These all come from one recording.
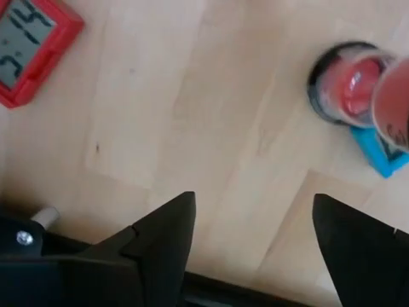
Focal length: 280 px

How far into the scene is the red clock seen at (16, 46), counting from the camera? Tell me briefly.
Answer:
The depth of the red clock seen at (16, 46) is 0.150m.
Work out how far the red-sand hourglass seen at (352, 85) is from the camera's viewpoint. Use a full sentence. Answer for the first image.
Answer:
The z-distance from the camera to the red-sand hourglass seen at (352, 85) is 0.124m.
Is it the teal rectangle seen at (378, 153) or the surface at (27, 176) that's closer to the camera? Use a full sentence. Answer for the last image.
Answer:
Looking at the teal rectangle seen at (378, 153) and the surface at (27, 176), the camera sits closer to the teal rectangle seen at (378, 153).
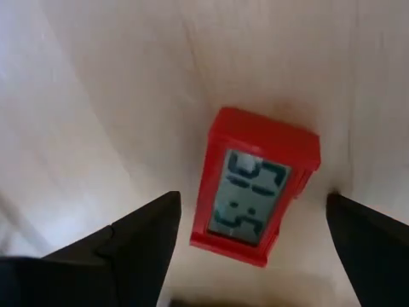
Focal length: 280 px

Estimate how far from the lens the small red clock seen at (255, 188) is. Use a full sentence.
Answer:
Looking through the camera, the small red clock seen at (255, 188) is about 0.096m away.
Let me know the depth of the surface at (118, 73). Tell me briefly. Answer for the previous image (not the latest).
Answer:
The surface at (118, 73) lies at roughly 0.161m from the camera.
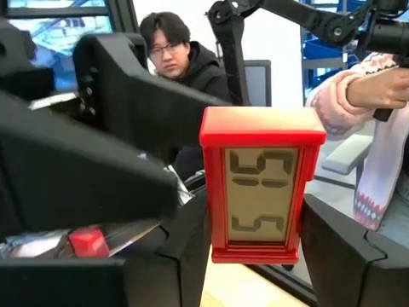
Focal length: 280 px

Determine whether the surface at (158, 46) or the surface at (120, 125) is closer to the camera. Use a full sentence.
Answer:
When the surface at (158, 46) and the surface at (120, 125) are compared by distance to the camera, the closer is the surface at (120, 125).
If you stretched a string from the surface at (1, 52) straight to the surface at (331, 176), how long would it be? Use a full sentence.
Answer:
The distance from the surface at (1, 52) to the surface at (331, 176) is 2.361m.
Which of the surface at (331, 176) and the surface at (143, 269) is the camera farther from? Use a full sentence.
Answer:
Of the surface at (331, 176) and the surface at (143, 269), the camera is farther from the surface at (331, 176).
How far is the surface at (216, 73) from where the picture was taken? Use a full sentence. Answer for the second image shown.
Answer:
In camera coordinates, the surface at (216, 73) has a depth of 0.086m.
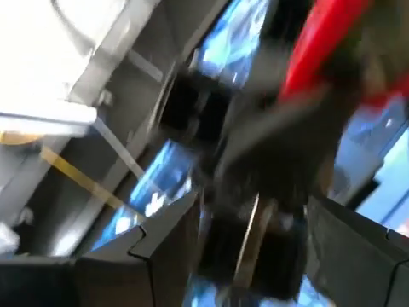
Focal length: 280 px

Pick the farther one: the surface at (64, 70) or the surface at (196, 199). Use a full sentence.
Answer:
Between the surface at (64, 70) and the surface at (196, 199), the greater distance from the camera belongs to the surface at (64, 70).
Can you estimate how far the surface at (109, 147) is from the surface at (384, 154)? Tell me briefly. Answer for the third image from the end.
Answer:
The surface at (384, 154) and the surface at (109, 147) are 0.103m apart.
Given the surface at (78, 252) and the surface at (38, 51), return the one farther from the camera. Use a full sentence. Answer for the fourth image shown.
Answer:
Of the surface at (78, 252) and the surface at (38, 51), the camera is farther from the surface at (78, 252).
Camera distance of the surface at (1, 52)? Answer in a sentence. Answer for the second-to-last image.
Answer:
The distance between the camera and the surface at (1, 52) comes out to 0.122m.
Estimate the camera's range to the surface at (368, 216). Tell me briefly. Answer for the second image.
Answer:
From the lens, the surface at (368, 216) is about 0.079m away.
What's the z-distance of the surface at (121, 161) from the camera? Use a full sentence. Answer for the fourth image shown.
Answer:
The z-distance from the camera to the surface at (121, 161) is 3.270m.
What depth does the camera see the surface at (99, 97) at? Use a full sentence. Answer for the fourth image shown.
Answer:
The picture puts the surface at (99, 97) at a depth of 3.286m.
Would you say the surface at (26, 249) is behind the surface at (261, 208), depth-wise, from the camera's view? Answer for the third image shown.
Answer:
yes
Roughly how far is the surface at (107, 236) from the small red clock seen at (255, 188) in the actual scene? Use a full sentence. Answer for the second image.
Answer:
The distance of the surface at (107, 236) from the small red clock seen at (255, 188) is about 0.050m.
